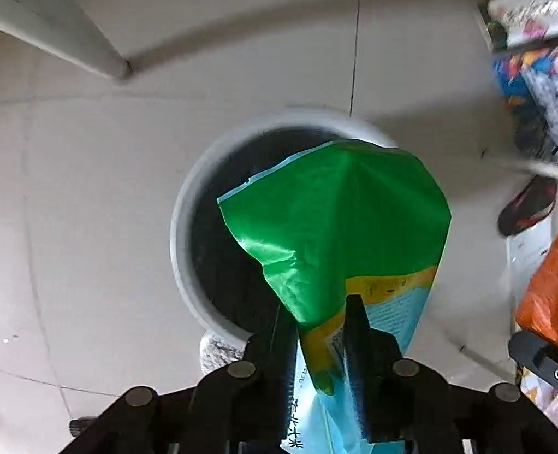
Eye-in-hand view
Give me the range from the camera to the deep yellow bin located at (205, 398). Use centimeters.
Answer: no deep yellow bin visible
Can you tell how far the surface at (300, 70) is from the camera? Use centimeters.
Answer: 54.0
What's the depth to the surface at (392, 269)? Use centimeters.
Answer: 12.0
